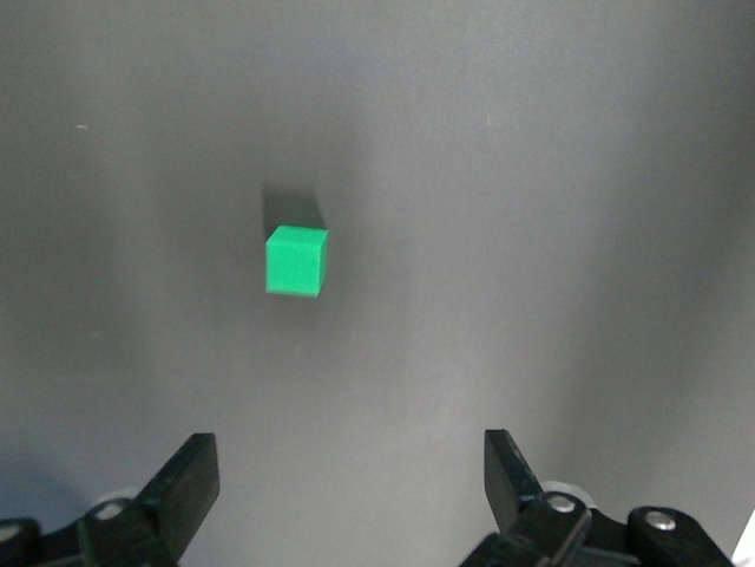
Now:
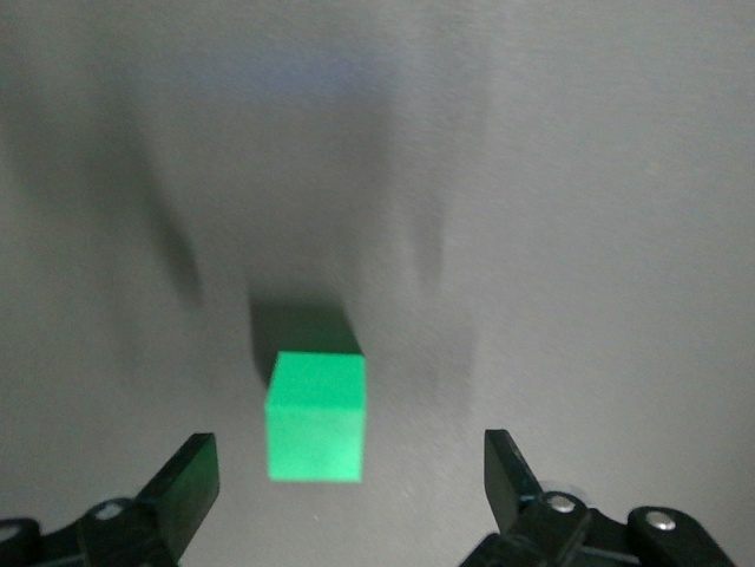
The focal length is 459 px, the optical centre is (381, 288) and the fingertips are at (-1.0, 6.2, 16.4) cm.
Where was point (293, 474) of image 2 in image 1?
[280, 288]
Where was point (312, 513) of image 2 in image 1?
[293, 343]
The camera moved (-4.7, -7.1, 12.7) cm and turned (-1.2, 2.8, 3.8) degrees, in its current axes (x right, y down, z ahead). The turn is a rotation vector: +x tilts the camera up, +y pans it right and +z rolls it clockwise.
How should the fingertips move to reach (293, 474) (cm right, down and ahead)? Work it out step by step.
Same point in image 1: (280, 288)
Lens distortion: small
Corrected for the turn = (280, 288) rotated by (1.2, -2.8, -3.8) degrees = (256, 286)
Parallax in y = 286 − 474 = -188 px
Pixels from centre = 286 − 288 = -2 px
Depth = (focal length × move down − pixels from centre × move ahead) / parallax = (459 × (-7.1) − (-2) × 12.7) / (-188) = (-3258.9 − (-25.4)) / (-188) = -3233.5 / (-188) = 17.2 cm
Right of the camera = (x − centre x) × depth / focal length = (293 − 381) × 17.2 / 459 = -3.3 cm
Down from the camera = (y − centre y) × depth / focal length = (474 − 288) × 17.2 / 459 = 7.0 cm
From the fingertips = (right, down, depth) − fingertips = (-3.3, 7.0, 17.2) − (-1.0, 6.2, 16.4) = (-2.3, 0.8, 0.8) cm
Between the fingers? maybe
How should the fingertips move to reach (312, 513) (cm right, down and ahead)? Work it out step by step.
Same point in image 1: (293, 343)
Lens distortion: small
Corrected for the turn = (293, 343) rotated by (1.2, -2.8, -3.8) degrees = (273, 340)
Parallax in y = 340 − 513 = -173 px
Pixels from centre = 340 − 288 = 52 px
Depth = (focal length × move down − pixels from centre × move ahead) / parallax = (459 × (-7.1) − 52 × 12.7) / (-173) = (-3258.9 − 660.4) / (-173) = -3919.3 / (-173) = 22.7 cm
Right of the camera = (x − centre x) × depth / focal length = (312 − 381) × 22.7 / 459 = -3.4 cm
Down from the camera = (y − centre y) × depth / focal length = (513 − 288) × 22.7 / 459 = 11.1 cm
From the fingertips = (right, down, depth) − fingertips = (-3.4, 11.1, 22.7) − (-1.0, 6.2, 16.4) = (-2.4, 4.9, 6.3) cm
Between the fingers? no
